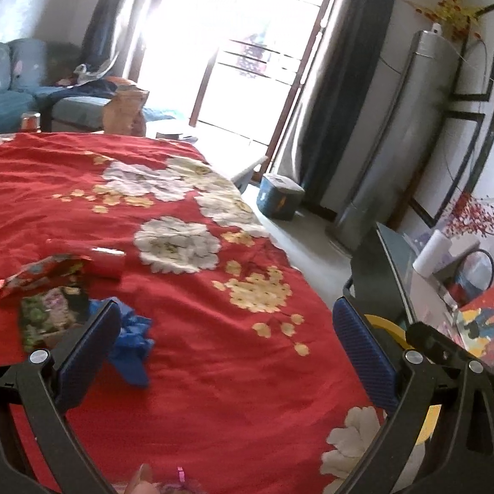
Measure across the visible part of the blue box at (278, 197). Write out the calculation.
Actual size ≈ 30.8 cm
Endpoints: (258, 192), (300, 203)
Size in the image = √((300 - 258)² + (203 - 192)²) = 43 px
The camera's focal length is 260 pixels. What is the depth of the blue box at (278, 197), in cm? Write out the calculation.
Depth = focal length × actual size / size in the image = 260 × 30.8 / 43 = 186.2 cm
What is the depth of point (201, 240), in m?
0.34
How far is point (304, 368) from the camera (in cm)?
22.0
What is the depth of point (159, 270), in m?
0.28
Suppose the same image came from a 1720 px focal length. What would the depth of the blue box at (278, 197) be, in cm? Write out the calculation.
Depth = focal length × actual size / size in the image = 1720 × 30.8 / 43 = 1232.0 cm
